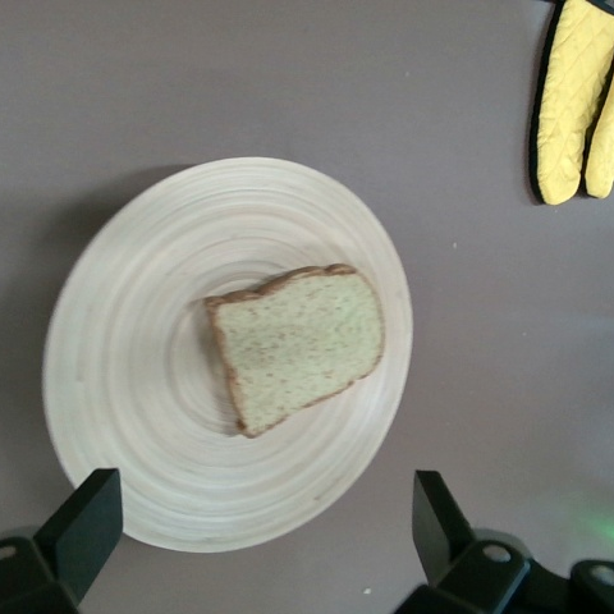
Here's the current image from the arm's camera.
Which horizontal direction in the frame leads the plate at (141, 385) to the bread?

right

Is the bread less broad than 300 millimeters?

yes

